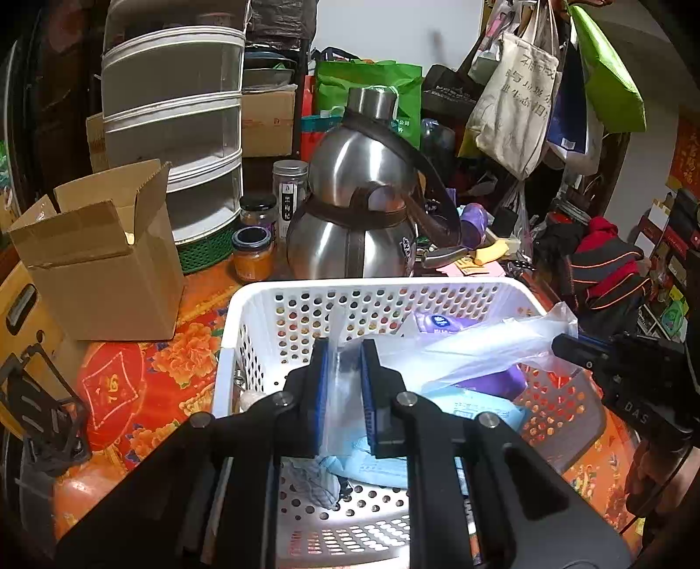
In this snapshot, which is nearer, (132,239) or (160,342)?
(132,239)

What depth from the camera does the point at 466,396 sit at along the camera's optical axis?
0.169m

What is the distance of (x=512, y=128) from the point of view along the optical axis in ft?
1.742

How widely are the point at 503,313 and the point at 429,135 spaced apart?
0.854 m

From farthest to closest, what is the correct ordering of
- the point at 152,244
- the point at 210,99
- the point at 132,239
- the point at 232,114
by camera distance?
the point at 232,114
the point at 210,99
the point at 152,244
the point at 132,239

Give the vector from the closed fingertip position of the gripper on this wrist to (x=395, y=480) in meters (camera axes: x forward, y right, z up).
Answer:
(0.025, 0.039, -0.117)

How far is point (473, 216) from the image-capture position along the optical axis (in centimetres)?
48.4

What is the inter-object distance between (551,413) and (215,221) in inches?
20.59

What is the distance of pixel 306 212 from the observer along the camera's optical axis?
0.984ft

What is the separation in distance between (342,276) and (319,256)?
1.31 inches

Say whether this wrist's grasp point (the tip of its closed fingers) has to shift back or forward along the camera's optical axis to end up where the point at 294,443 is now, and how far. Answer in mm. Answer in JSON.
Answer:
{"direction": "back", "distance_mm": 67}

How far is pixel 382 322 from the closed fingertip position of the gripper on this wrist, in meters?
0.151

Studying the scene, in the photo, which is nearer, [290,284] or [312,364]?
[312,364]

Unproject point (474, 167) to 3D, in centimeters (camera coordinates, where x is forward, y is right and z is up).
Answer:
(88.2, 50.2, 41.5)

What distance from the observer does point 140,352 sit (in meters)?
0.268

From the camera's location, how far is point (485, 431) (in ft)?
0.193

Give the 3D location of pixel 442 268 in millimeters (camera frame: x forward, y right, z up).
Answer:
(444, 171, 13)

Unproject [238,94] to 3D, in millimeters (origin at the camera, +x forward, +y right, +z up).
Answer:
(323, -161, 280)

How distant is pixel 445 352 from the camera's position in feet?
0.513

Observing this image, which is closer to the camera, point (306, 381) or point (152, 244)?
point (306, 381)

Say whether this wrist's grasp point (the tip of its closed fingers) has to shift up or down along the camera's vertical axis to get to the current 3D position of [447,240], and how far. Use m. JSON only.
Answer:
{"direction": "up", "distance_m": 0.072}

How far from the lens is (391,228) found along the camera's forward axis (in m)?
0.284

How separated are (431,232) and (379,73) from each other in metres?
0.753

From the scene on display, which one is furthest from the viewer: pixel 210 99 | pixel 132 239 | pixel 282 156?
pixel 282 156

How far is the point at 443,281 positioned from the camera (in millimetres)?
255

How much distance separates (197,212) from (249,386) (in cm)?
29.8

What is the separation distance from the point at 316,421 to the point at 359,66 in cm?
95.7
